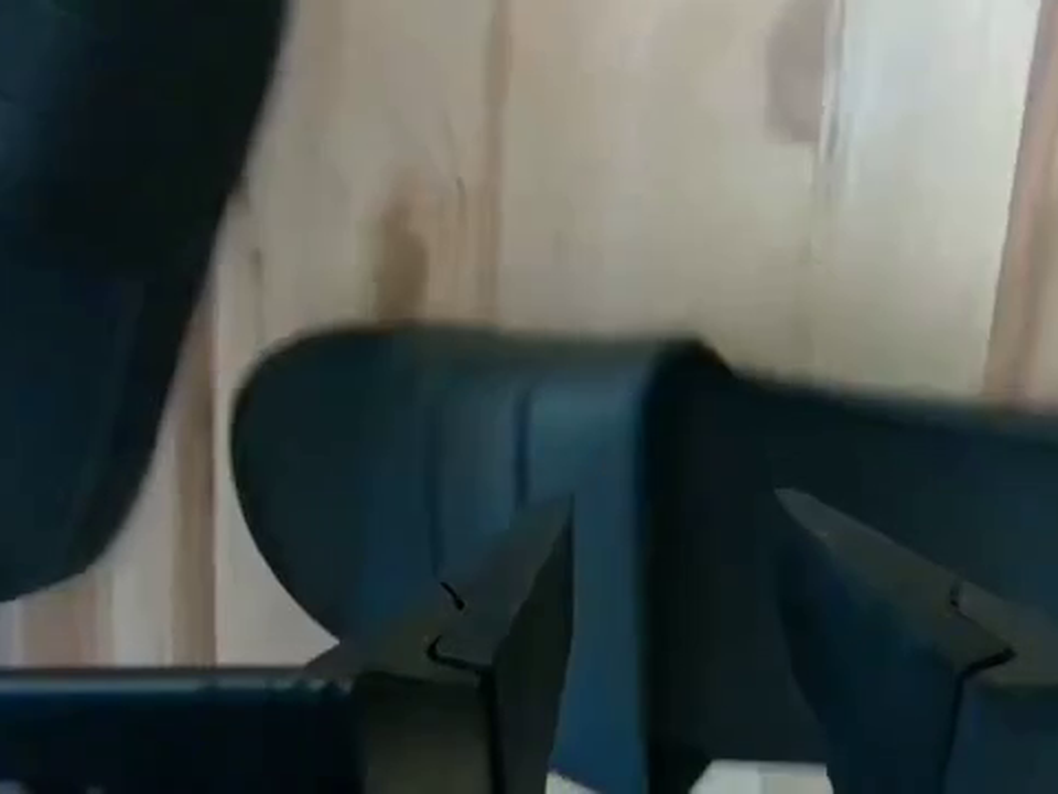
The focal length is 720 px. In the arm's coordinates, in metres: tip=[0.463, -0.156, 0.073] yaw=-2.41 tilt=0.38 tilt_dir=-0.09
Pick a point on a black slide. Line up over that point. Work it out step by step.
Black slide: pixel (89, 98)
Spot straight below the gripper: (729, 471)
Gap right in the picture ≈ -0.147 m
Gap up in the picture ≈ 0.086 m
Picture right, in the arm's axes = (cos(yaw), sin(yaw)) = (cos(-2.41), sin(-2.41)) = (-0.744, -0.668)
Picture up, in the arm's axes = (-sin(yaw), cos(yaw)) = (0.668, -0.744)
Move = gap right × picture right + gap up × picture up = -0.147 × (-0.744, -0.668) + 0.086 × (0.668, -0.744) = (0.167, 0.034) m
New position = tip + move = (0.463, -0.156) + (0.167, 0.034) = (0.630, -0.122) m
Length of the move = √(0.167² + 0.034²) = 0.170 m
Lined up before moving (within 0.02 m)? 0.170 ≥ 0.02, so no
